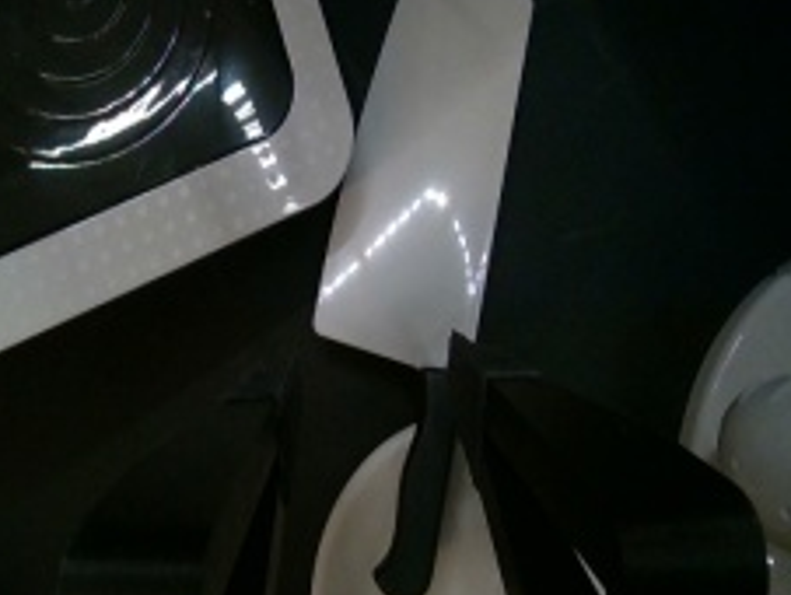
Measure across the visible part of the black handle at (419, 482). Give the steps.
True size ≈ 1.3 cm
Edge pixels: (405, 479), (446, 490)
Size in pixels = √((446 - 405)² + (490 - 479)²) = 42 px
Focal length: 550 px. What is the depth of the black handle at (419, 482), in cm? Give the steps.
Distance = focal length · true size / size in pixels = 550 · 1.3 / 42 = 17.0 cm
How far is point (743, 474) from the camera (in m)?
0.133
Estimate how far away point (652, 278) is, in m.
0.175
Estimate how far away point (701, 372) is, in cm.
17.1
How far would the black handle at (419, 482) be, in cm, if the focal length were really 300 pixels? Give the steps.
Distance = focal length · true size / size in pixels = 300 · 1.3 / 42 = 9.3 cm
